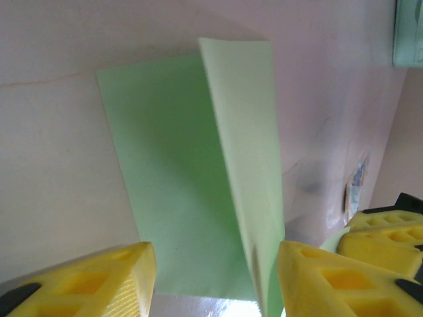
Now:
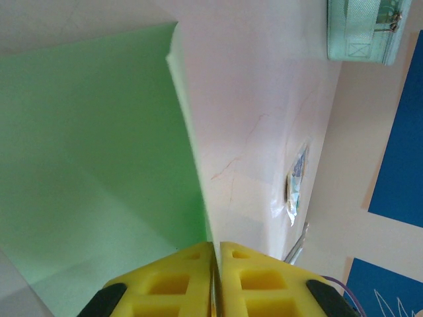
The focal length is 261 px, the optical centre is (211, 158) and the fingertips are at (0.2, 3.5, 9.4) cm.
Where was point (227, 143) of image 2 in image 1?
[296, 142]
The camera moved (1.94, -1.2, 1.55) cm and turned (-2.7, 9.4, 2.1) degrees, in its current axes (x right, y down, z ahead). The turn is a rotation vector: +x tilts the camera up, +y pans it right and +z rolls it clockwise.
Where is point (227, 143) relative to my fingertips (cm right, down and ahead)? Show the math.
In image 1: (296, 142)
Lens distortion: small
With the camera's turn undone = (296, 142) rotated by (2.7, -9.4, -2.1) degrees = (250, 128)
Disparity in x = 250 - 227 = 23 px
Pixels from centre = 250 - 211 = 39 px
Depth = (focal length × move right - pixels from centre × move ahead) / disparity = (261 × 1.94 - 39 × 1.55) / 23 = (506.34 - 60.45) / 23 = 445.89 / 23 = 19.4 cm
Right of the camera = (x - centre x) × depth / focal length = (227 - 211) × 19.4 / 261 = 1.2 cm
Down from the camera = (y - centre y) × depth / focal length = (143 - 158) × 19.4 / 261 = -1.1 cm
Offset = (right, down, depth) - fingertips = (1.2, -1.1, 19.4) - (0.2, 3.5, 9.4) = (1.0, -4.6, 10.0) cm
Between the fingers? no
